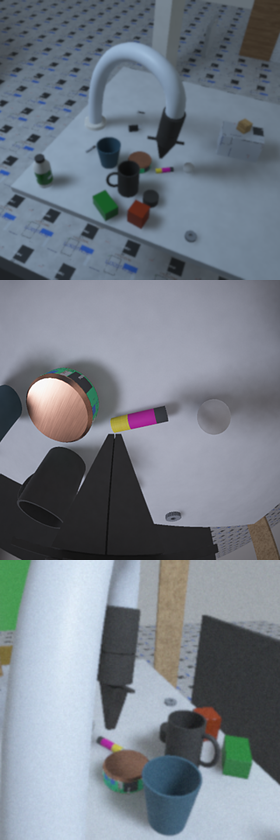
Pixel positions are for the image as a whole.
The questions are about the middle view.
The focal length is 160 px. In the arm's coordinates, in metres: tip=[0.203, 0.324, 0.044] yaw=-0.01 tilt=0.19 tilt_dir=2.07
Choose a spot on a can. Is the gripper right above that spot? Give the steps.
Can: pixel (62, 404)
Where the gripper would land: (123, 407)
Offset right in the picture ≈ -0.058 m
Offset up in the picture ≈ 0.017 m
Picture right, in the arm's axes = (cos(yaw), sin(yaw)) = (cos(-0.01), sin(-0.01)) = (1.000, -0.010)
Picture up, in the arm's axes = (-sin(yaw), cos(yaw)) = (0.010, 1.000)
Move = offset right × picture right + offset up × picture up = -0.058 × (1.000, -0.010) + 0.017 × (0.010, 1.000) = (-0.058, 0.018) m
New position = tip + move = (0.203, 0.324) + (-0.058, 0.018) = (0.145, 0.342) m
Length of the move = √((-0.058)² + 0.018²) = 0.061 m
Lined up (within 0.02 m)? 0.061 ≥ 0.02, so no
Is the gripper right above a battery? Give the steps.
Battery: pixel (139, 419)
Where the gripper would land: (123, 407)
Offset right in the picture ≈ 0.020 m
Offset up in the picture ≈ -0.006 m
Picture right, in the arm's axes = (cos(yaw), sin(yaw)) = (cos(-0.01), sin(-0.01)) = (1.000, -0.010)
Picture up, in the arm's axes = (-sin(yaw), cos(yaw)) = (0.010, 1.000)
Move = offset right × picture right + offset up × picture up = 0.020 × (1.000, -0.010) + (-0.006) × (0.010, 1.000) = (0.020, -0.006) m
New position = tip + move = (0.203, 0.324) + (0.020, -0.006) = (0.223, 0.318) m
Length of the move = √(0.020² + (-0.006)²) = 0.021 m
Lined up (within 0.02 m)? 0.021 ≥ 0.02, so no
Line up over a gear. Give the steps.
Gear: pixel (173, 514)
Where the gripper would land: (123, 407)
Offset right in the picture ≈ 0.103 m
Offset up in the picture ≈ -0.239 m
Picture right, in the arm's axes = (cos(yaw), sin(yaw)) = (cos(-0.01), sin(-0.01)) = (1.000, -0.010)
Picture up, in the arm's axes = (-sin(yaw), cos(yaw)) = (0.010, 1.000)
Move = offset right × picture right + offset up × picture up = 0.103 × (1.000, -0.010) + (-0.239) × (0.010, 1.000) = (0.101, -0.240) m
New position = tip + move = (0.203, 0.324) + (0.101, -0.240) = (0.304, 0.084) m
Length of the move = √(0.101² + (-0.240)²) = 0.260 m
Lined up before moving (within 0.02 m)? 0.260 ≥ 0.02, so no
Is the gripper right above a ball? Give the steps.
Ball: pixel (213, 416)
Where the gripper would land: (123, 407)
Offset right in the picture ≈ 0.095 m
Offset up in the picture ≈ 0.011 m (measured parallel to the ground, though from here the point appears below the landing spot)
Picture right, in the arm's axes = (cos(yaw), sin(yaw)) = (cos(-0.01), sin(-0.01)) = (1.000, -0.010)
Picture up, in the arm's axes = (-sin(yaw), cos(yaw)) = (0.010, 1.000)
Move = offset right × picture right + offset up × picture up = 0.095 × (1.000, -0.010) + 0.011 × (0.010, 1.000) = (0.095, 0.010) m
New position = tip + move = (0.203, 0.324) + (0.095, 0.010) = (0.298, 0.334) m
Length of the move = √(0.095² + 0.010²) = 0.096 m
Lined up (within 0.02 m)? 0.096 ≥ 0.02, so no
